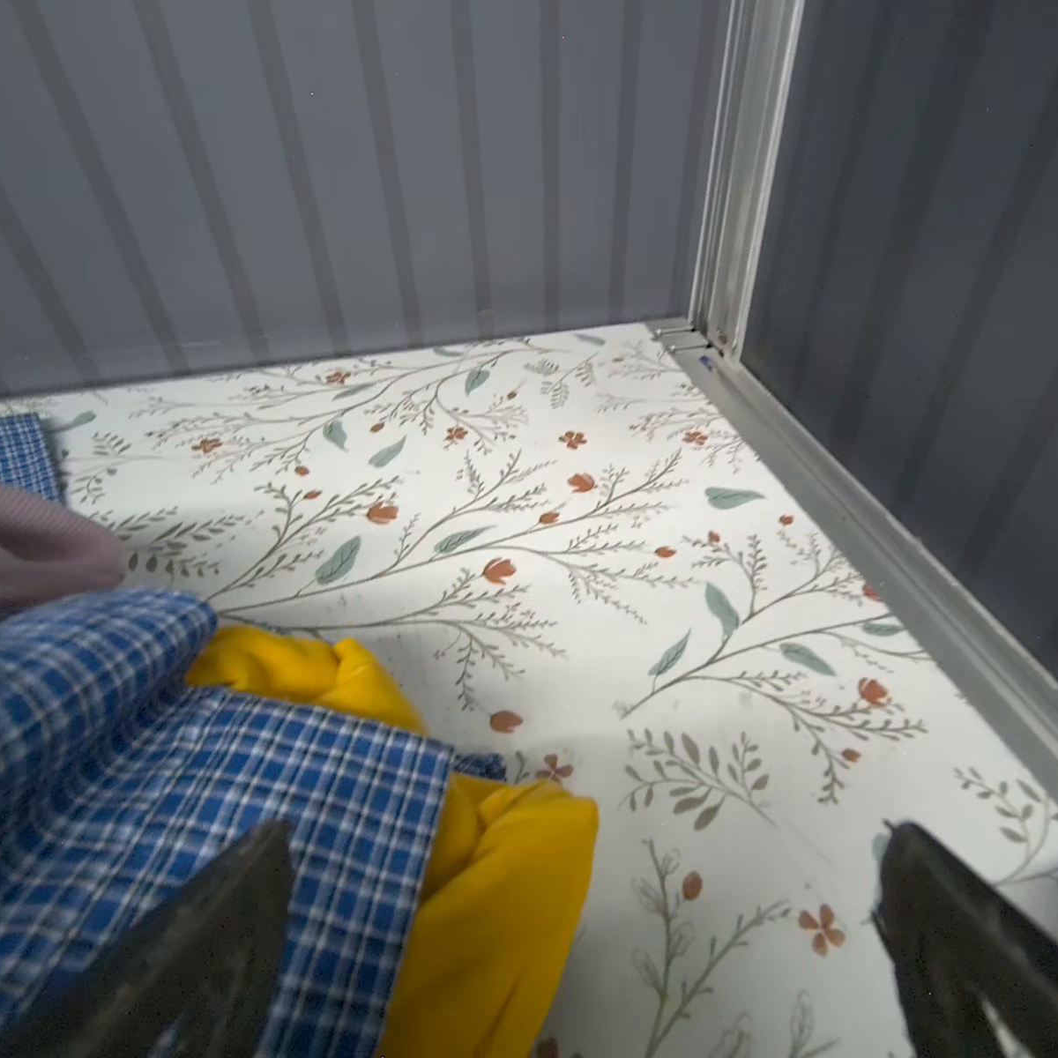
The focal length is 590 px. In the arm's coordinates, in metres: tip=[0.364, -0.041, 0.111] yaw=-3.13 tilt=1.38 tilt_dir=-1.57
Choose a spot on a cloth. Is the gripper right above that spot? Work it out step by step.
Cloth: pixel (4, 795)
Spot straight below the gripper: (574, 976)
Error right in the image: about -0.089 m
Error up in the image: about 0.005 m
Image right, in the arm's axes = (cos(yaw), sin(yaw)) = (cos(-3.13), sin(-3.13)) = (-1.000, -0.012)
Image up, in the arm's axes = (-sin(yaw), cos(yaw)) = (0.012, -1.000)
Move = error right * image right + error up * image up = -0.089 * (-1.000, -0.012) + 0.005 * (0.012, -1.000) = (0.089, -0.004) m
Goal = tip + move = (0.364, -0.041) + (0.089, -0.004) = (0.453, -0.045) m
Distance to move = sqrt(0.089^2 + (-0.004)^2) = 0.089 m
Lined up (within 0.02 m)? 0.089 >= 0.02, so no
